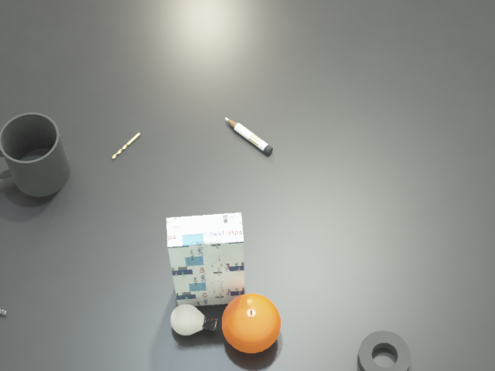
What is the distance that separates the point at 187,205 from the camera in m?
1.265

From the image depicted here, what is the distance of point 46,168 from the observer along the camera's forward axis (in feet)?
4.000

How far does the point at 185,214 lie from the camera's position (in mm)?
1259

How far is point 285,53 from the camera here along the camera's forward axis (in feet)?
4.573

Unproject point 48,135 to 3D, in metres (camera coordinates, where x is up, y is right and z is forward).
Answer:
(0.068, -0.273, 1.275)

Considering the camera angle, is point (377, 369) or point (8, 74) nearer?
point (377, 369)

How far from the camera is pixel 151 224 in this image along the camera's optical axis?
1.251m

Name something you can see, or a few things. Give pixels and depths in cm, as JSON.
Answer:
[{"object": "box", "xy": [206, 258], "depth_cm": 107.2}]

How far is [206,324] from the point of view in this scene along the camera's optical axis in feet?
3.789

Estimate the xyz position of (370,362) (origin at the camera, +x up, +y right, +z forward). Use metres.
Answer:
(-0.216, 0.150, 1.135)

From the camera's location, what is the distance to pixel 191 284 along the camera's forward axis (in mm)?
1133

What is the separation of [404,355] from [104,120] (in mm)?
537

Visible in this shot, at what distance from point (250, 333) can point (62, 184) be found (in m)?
0.354

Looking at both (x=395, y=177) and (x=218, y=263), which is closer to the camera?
(x=218, y=263)

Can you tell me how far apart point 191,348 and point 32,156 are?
0.363m

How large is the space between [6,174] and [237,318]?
389mm

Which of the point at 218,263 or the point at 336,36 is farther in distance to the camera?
the point at 336,36

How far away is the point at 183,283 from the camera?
112.7 cm
